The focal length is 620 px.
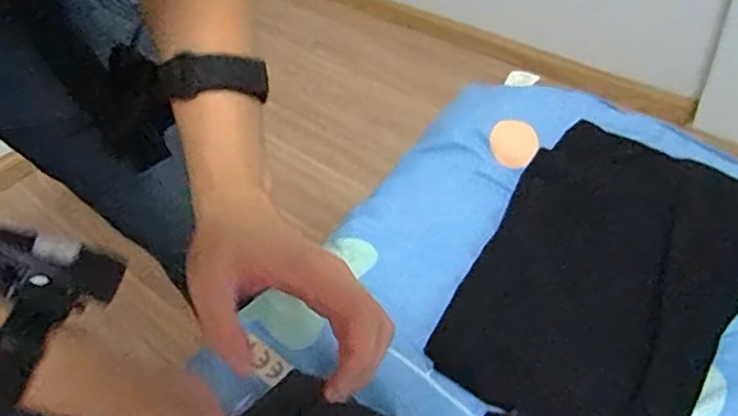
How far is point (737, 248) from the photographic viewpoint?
0.601 m

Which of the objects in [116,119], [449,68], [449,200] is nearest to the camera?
[116,119]

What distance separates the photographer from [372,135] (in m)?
1.538

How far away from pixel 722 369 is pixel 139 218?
56.9 centimetres

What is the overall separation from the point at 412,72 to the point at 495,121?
1.001 m

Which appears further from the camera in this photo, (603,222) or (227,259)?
(603,222)

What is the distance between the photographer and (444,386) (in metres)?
0.597

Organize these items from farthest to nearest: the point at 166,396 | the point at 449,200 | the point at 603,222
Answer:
the point at 449,200, the point at 603,222, the point at 166,396

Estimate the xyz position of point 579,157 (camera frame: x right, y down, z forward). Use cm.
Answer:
(24.1, -5.7, 68.9)

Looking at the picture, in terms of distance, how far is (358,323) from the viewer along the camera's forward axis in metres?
0.325

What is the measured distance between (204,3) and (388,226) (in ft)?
1.162

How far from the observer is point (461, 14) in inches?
66.12

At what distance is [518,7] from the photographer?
159.3cm

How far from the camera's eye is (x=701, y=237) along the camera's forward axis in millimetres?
616

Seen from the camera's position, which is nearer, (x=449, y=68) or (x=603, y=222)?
(x=603, y=222)

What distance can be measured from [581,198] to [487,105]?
18.4 cm

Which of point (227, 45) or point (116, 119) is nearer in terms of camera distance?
point (227, 45)

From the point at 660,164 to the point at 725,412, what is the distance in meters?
0.272

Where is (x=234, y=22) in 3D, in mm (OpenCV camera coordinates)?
(-81, -114, 396)

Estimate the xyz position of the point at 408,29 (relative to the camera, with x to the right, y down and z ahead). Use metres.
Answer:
(0.124, -0.529, 1.856)

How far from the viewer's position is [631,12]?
1.376 metres

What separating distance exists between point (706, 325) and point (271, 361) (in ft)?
1.428

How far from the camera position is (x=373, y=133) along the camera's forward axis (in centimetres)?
154.7
